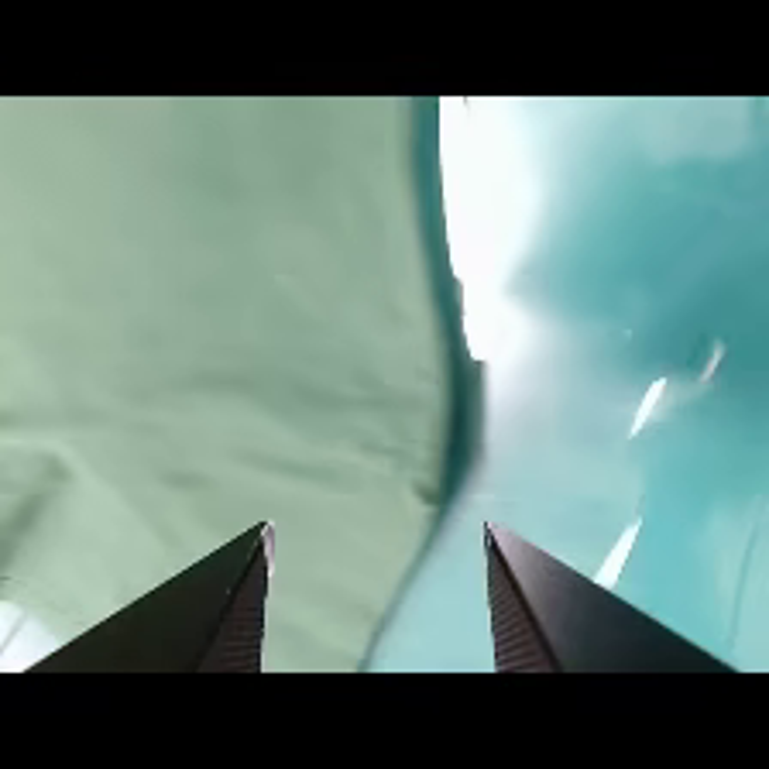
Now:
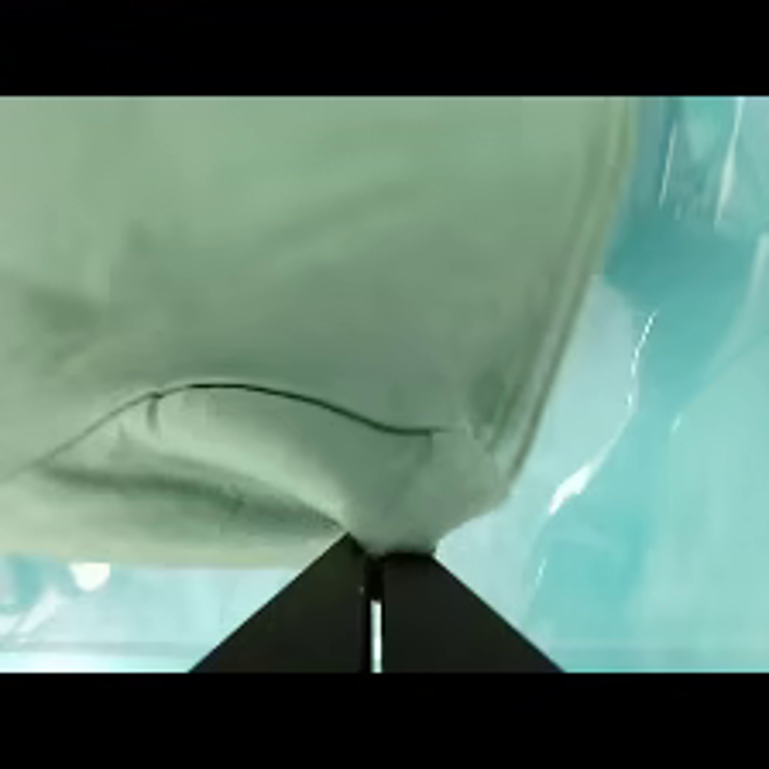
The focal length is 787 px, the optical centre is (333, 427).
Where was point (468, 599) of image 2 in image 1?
on the gripper
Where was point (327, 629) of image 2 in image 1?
on the gripper
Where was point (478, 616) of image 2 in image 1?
on the gripper
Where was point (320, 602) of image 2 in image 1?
on the gripper
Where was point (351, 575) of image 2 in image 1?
on the gripper
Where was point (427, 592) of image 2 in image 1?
on the gripper
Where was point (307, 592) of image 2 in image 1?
on the gripper
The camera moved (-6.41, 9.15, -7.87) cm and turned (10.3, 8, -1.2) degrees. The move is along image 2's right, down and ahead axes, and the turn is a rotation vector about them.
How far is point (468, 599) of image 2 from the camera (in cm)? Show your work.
Match in image 1: it moves with the camera, so can't triangulate
Depth by eye ~ 12.5 cm
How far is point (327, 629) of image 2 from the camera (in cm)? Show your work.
Match in image 1: it moves with the camera, so can't triangulate
Depth by eye ~ 11.6 cm
